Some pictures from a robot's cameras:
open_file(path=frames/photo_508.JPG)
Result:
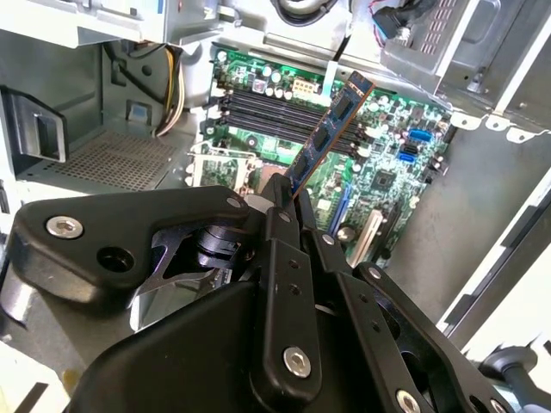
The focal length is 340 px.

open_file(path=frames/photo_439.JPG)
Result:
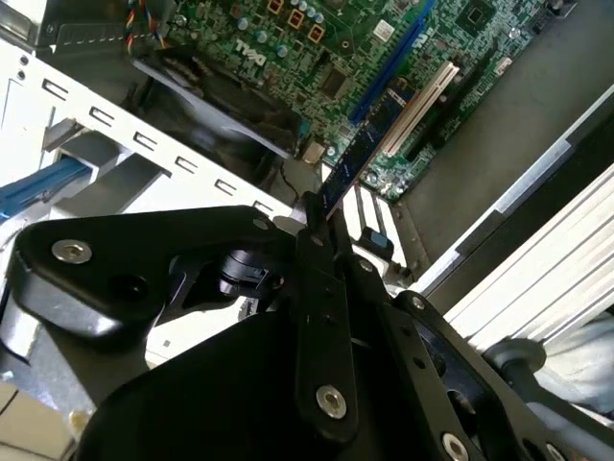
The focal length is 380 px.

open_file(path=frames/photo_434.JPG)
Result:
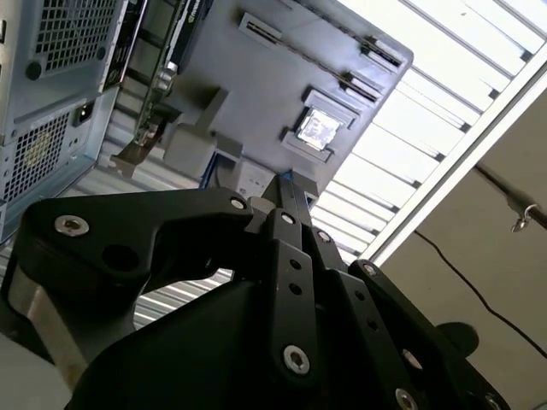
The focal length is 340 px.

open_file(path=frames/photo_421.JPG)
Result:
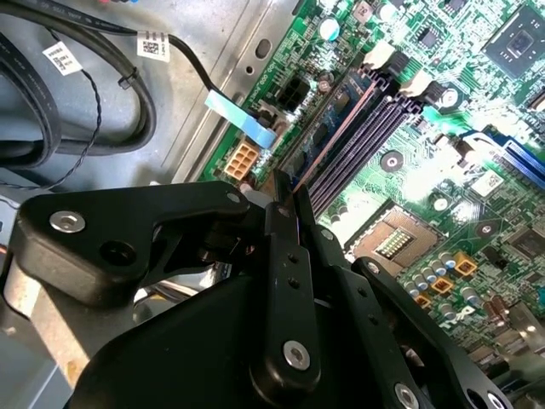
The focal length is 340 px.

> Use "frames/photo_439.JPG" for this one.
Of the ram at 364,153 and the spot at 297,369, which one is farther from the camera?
ram at 364,153
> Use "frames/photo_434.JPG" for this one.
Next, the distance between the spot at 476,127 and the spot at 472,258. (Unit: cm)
138
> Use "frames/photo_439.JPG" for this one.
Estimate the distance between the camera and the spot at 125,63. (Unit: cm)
25
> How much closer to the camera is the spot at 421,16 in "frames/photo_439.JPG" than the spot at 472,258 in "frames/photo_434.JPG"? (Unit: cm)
123
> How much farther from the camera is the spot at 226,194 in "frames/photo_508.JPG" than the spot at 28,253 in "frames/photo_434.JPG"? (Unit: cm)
5
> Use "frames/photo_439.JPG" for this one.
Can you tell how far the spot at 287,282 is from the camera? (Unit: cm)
11
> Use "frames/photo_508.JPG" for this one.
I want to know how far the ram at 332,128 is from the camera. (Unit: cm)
14
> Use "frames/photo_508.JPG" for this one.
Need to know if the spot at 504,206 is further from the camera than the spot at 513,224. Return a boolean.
True
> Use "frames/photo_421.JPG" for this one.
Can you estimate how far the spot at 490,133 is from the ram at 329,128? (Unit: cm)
8
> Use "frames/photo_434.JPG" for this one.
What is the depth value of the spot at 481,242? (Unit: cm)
146
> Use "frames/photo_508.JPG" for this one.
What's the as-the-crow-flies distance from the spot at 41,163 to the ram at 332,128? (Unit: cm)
22
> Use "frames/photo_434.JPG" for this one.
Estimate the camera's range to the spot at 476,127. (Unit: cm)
36
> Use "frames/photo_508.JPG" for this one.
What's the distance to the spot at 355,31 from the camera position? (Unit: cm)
31
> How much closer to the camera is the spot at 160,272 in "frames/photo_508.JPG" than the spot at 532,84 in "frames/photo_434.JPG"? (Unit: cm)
24
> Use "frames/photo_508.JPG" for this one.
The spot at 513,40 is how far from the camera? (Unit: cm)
29
